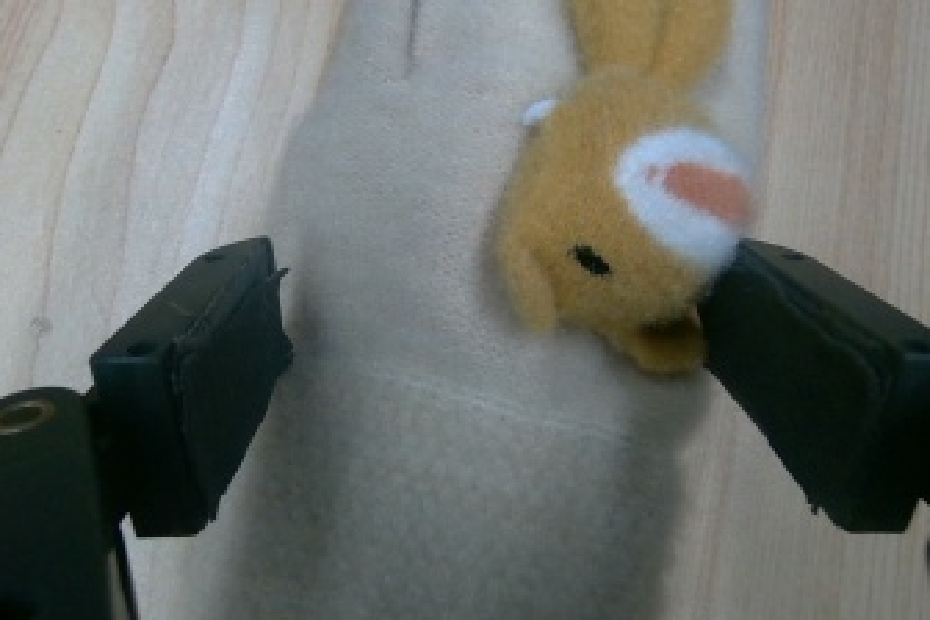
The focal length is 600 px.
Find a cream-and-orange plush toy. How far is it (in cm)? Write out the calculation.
Location: (626, 206)
Endpoints: (531, 127), (748, 181)
Apparent span = √((748 − 531)² + (181 − 127)²) = 224 px
True span ≈ 3.1 cm
Depth = focal length × true span ÷ apparent span = 600 × 3.1 ÷ 224 = 8.3 cm
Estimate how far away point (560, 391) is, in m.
0.079
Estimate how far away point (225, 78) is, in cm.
14.1
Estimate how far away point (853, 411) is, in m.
0.070
